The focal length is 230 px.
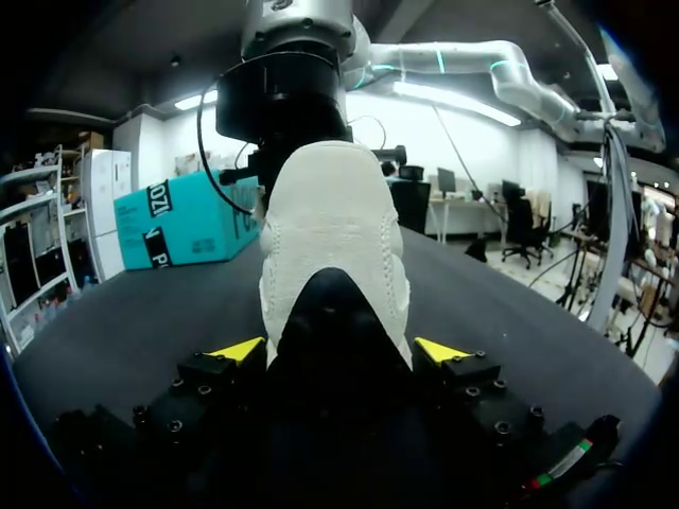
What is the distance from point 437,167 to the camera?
3.212 m

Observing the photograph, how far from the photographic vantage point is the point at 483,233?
3.562 metres

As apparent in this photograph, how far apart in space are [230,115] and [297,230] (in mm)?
85

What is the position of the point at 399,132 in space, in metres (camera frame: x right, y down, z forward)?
(0.922, -1.996, 2.997)

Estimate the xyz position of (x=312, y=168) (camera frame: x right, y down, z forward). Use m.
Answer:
(-0.011, -0.037, 0.085)

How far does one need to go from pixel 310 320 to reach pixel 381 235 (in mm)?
41

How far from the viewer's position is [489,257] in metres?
2.641

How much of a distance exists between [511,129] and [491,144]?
89.8cm

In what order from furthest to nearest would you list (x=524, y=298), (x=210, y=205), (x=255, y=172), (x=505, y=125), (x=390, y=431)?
1. (x=505, y=125)
2. (x=210, y=205)
3. (x=524, y=298)
4. (x=255, y=172)
5. (x=390, y=431)

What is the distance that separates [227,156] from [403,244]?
3109 millimetres

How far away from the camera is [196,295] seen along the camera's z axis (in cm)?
22.6

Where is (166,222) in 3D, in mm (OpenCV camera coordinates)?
(-311, -68, 308)

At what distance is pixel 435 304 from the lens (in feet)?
0.633

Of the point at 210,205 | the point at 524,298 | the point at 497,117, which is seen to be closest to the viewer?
the point at 524,298

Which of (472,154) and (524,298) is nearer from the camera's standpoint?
(524,298)

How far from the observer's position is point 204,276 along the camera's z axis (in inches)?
11.29

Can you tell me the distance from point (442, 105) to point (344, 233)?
4.270 m

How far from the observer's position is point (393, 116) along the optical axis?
2911 mm

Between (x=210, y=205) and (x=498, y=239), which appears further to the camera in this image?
(x=498, y=239)

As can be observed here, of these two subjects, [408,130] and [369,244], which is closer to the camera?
[369,244]

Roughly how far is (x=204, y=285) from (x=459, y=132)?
429.3cm

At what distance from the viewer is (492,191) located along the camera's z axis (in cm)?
338.0

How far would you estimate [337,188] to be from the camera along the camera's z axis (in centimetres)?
8.5
